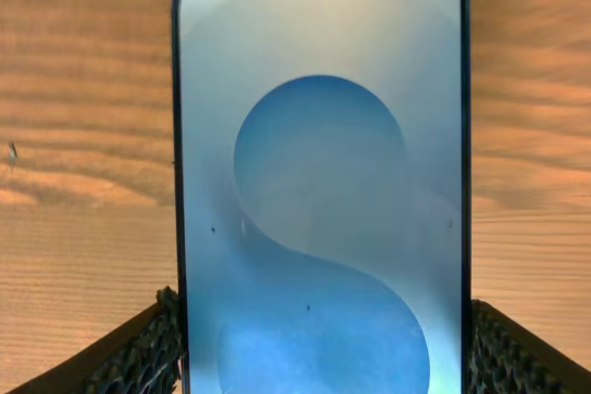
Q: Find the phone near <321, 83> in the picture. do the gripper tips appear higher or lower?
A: Lower
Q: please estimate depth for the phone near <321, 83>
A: 0.080 metres
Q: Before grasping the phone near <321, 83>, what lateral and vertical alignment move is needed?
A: Left 0.000 metres, up 0.060 metres
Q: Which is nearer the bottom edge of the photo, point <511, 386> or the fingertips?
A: Point <511, 386>
